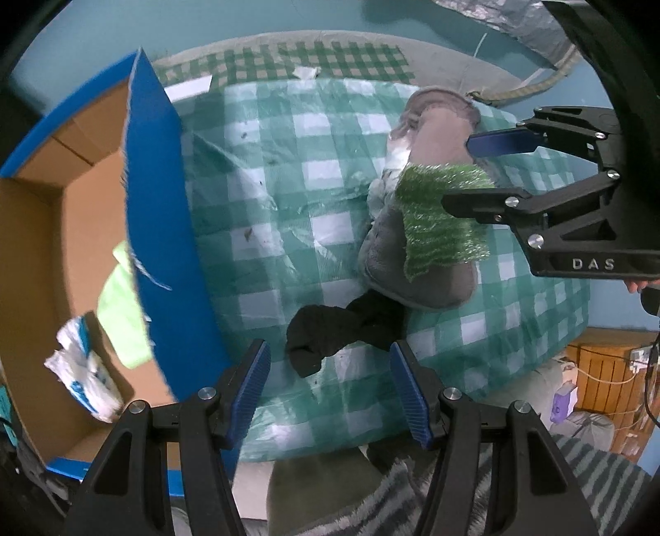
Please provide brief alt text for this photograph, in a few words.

Black grippers above a green checked tablecloth

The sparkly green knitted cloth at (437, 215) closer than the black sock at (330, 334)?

Yes

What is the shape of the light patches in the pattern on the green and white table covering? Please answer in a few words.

Roughly square

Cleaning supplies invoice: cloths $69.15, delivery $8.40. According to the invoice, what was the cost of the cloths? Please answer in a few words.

$69.15

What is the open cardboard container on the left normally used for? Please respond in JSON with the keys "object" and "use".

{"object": "cardboard box", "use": "storing or transporting items"}

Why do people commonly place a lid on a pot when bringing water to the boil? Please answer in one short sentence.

A lid traps heat, so the water boils sooner.

